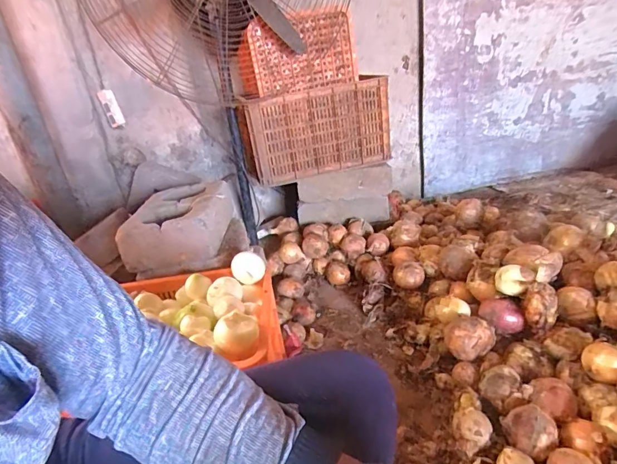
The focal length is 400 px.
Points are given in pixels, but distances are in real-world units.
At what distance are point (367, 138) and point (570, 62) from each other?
3.604 feet

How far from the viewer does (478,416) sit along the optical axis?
2.692 feet

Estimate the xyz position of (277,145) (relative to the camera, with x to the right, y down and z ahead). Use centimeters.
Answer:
(-10.9, -29.9, 140.0)

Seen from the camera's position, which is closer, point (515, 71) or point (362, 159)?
point (362, 159)

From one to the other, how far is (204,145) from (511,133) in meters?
1.427

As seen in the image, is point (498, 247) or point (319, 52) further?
point (319, 52)

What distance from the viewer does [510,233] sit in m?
1.280

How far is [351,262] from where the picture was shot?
145.7 cm

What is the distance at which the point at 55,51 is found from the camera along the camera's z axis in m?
1.454

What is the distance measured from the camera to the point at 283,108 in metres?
1.353

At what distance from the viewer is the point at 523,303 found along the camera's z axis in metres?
0.972

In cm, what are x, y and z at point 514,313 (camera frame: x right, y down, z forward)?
(50.8, 20.1, 99.1)

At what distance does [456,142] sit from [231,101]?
44.68 inches

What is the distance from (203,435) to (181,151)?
148.6 cm

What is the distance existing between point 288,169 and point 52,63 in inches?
37.40

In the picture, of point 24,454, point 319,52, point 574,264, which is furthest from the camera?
point 319,52

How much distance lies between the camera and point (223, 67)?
125.0 cm

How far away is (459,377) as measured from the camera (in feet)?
3.136

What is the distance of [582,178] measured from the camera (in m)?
1.900

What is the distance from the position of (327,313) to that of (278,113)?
68.7 cm

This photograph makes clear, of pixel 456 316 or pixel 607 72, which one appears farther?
pixel 607 72

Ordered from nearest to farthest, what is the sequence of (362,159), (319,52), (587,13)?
(319,52), (362,159), (587,13)

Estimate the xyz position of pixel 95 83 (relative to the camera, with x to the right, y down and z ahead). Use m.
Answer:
(-0.789, -0.549, 1.490)
